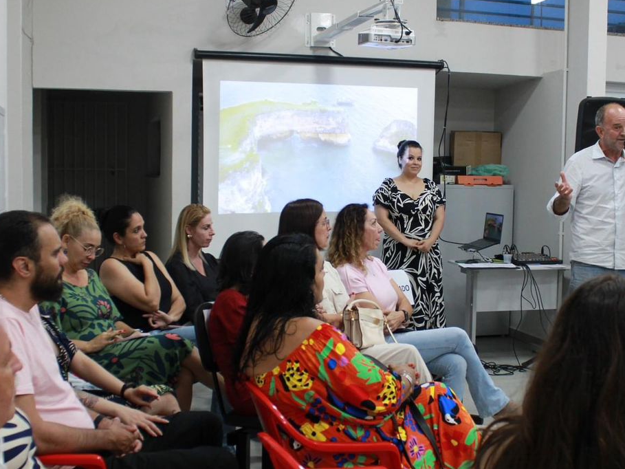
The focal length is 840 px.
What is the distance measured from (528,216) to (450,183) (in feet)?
2.51

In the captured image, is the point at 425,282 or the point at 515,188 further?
the point at 515,188

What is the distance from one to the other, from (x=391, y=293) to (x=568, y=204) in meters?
1.31

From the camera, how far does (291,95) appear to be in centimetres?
634

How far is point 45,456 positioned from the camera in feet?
7.09

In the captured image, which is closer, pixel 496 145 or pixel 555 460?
pixel 555 460

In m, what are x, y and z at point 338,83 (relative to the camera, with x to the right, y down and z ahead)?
(0.20, -1.15, 6.43)

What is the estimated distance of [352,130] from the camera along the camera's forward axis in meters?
6.46

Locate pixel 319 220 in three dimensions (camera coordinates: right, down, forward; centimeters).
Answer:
(3, -6, 387)

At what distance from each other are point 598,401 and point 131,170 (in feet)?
23.5

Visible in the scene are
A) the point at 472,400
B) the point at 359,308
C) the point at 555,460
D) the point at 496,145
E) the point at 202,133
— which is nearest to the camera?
the point at 555,460

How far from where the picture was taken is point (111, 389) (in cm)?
300

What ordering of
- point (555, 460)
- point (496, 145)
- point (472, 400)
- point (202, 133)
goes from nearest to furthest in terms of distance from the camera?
1. point (555, 460)
2. point (472, 400)
3. point (202, 133)
4. point (496, 145)

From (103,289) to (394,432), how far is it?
165cm

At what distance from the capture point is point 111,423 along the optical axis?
2.53 metres

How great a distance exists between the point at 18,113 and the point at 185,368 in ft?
9.13

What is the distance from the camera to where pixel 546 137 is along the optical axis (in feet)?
22.1

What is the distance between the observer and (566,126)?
21.3ft

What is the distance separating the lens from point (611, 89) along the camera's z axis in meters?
7.20

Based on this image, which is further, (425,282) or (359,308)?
(425,282)

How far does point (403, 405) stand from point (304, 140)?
13.1 ft

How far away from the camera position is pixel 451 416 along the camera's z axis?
2.60 meters

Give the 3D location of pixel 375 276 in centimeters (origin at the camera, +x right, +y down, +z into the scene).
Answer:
(31, 21, 414)
